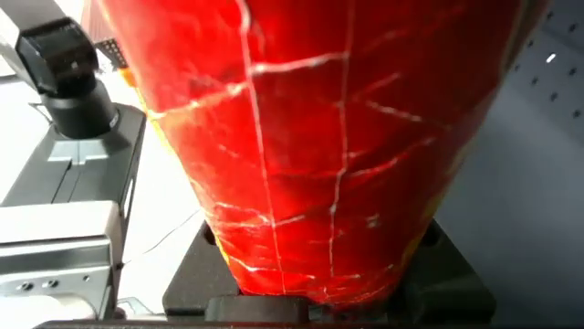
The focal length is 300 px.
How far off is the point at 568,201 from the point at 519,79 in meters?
0.141

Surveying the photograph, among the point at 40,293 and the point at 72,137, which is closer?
the point at 40,293

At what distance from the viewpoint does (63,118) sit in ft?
1.385

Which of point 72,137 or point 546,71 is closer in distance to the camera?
point 546,71

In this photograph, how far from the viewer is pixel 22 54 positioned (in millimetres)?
363

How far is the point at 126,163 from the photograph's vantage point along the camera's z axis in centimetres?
44.3

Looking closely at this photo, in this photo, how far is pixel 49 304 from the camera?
318 mm

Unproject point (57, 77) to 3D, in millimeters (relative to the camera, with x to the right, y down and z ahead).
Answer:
(-294, -111, 377)

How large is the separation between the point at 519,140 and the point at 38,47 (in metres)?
0.532

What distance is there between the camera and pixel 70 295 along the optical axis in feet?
1.085

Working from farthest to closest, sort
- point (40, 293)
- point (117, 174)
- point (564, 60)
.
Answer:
point (117, 174)
point (40, 293)
point (564, 60)

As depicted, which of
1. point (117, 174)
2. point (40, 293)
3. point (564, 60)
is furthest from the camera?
point (117, 174)

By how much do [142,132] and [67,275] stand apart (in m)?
0.240

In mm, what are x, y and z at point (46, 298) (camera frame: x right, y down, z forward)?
(-264, 145, 326)

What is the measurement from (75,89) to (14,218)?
0.180m

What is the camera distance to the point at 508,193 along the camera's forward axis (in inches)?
9.62

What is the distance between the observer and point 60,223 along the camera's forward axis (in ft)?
1.205

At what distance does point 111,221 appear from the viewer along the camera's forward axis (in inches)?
14.84

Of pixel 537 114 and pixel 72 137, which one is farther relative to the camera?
pixel 72 137

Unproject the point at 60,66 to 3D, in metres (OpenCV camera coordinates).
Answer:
(-0.288, -0.124, 0.375)

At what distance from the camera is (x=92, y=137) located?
44.5 centimetres

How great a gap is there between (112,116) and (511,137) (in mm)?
521

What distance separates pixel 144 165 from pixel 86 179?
0.088 meters
